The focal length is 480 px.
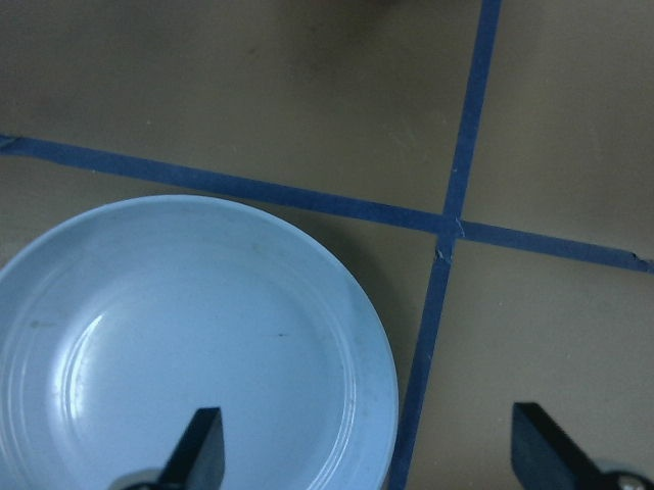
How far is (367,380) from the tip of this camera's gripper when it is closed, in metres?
0.08

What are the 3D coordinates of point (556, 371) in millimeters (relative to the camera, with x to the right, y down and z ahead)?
(123, 69, 258)

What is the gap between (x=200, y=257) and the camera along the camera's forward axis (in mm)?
231

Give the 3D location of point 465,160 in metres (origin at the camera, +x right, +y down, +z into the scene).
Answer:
(0.070, -0.044, 0.246)

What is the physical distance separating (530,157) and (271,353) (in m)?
0.17

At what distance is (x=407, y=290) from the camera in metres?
0.25

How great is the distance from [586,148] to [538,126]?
0.03 meters

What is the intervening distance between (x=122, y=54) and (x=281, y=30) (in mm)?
77

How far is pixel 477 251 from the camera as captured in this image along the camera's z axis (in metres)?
0.25

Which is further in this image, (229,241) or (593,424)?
(593,424)

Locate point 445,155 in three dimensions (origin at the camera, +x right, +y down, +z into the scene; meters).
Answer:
(0.060, -0.046, 0.244)

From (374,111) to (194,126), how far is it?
0.09 m

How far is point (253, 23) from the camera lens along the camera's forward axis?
23.1 cm

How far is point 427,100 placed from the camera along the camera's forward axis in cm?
24.2

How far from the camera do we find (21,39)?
8.70 inches

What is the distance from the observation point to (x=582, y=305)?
0.844ft

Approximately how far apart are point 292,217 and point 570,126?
0.505 ft

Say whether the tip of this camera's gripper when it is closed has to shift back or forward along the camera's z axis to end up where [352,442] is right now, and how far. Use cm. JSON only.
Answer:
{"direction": "forward", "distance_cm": 8.0}

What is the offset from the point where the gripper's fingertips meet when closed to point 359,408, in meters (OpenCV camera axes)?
(0.003, 0.025, 0.079)

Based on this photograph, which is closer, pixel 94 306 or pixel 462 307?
pixel 94 306

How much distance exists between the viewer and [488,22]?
0.24m

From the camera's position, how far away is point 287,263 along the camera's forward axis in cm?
22.9

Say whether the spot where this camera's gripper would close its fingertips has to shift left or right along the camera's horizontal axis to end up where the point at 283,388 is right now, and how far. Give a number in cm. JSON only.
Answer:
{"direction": "left", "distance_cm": 3.5}

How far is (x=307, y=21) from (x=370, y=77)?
0.134 feet

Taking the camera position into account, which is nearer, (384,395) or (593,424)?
(384,395)
